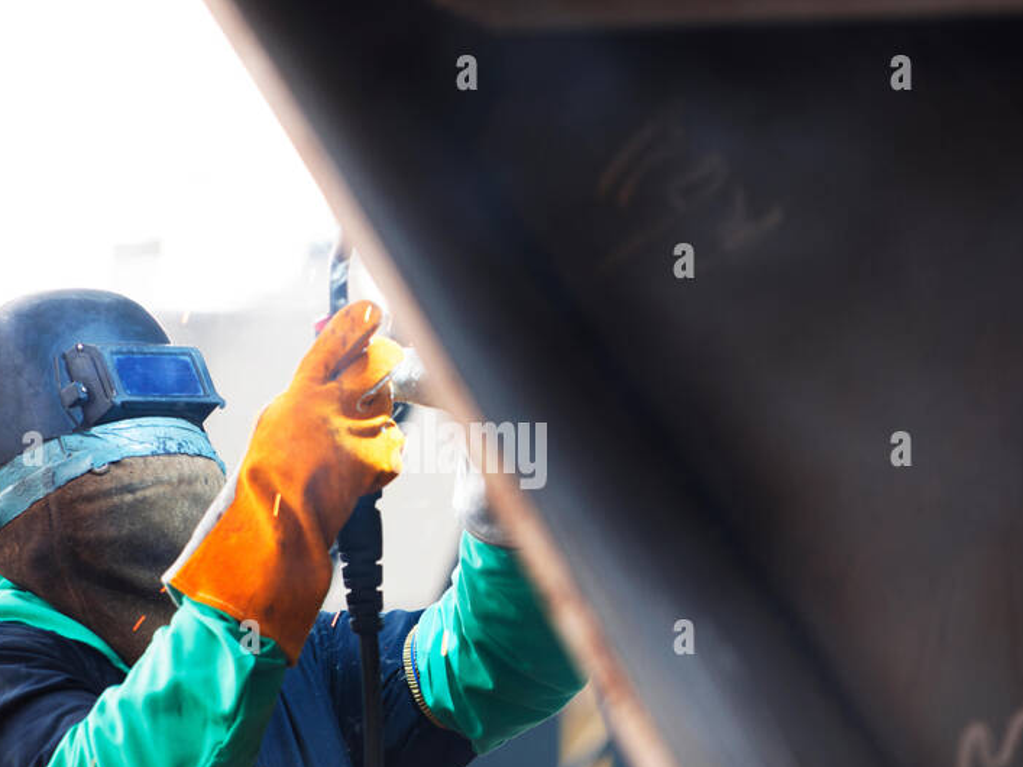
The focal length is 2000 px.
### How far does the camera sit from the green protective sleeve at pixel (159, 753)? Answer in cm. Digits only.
142.2

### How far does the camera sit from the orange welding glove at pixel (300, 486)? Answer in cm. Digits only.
147.4

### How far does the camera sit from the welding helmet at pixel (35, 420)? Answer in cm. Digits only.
164.3

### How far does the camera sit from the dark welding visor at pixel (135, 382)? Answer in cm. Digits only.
165.5

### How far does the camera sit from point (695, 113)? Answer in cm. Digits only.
116.1

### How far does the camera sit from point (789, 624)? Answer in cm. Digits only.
115.3

